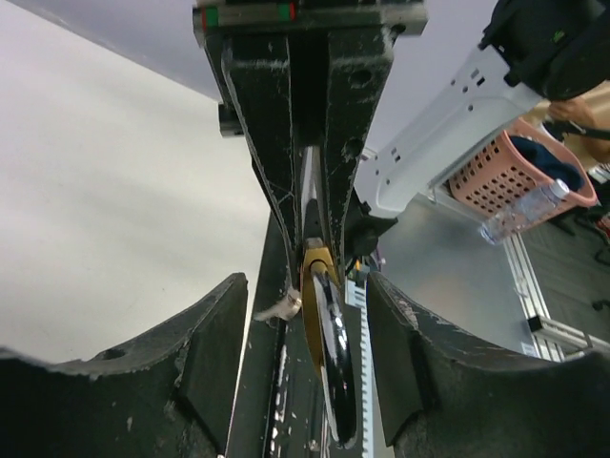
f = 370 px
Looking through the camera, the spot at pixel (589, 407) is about 3.4 centimetres away.
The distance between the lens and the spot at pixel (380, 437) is 44.3 centimetres.
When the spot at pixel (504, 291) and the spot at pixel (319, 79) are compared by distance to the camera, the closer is the spot at pixel (319, 79).
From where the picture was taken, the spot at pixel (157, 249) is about 43.9 centimetres away.
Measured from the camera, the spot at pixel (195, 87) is 64.3 centimetres away.
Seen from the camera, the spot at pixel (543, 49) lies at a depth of 28.2 centimetres.
